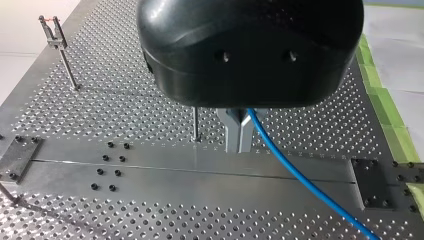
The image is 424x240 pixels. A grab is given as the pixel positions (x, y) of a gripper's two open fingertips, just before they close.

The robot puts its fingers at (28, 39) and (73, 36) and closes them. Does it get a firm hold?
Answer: No

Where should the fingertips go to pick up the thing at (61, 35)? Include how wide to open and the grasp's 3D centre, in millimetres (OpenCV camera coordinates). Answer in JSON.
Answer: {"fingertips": [[30, 32], [74, 28]], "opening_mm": 79, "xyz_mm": [-305, -186, 572]}

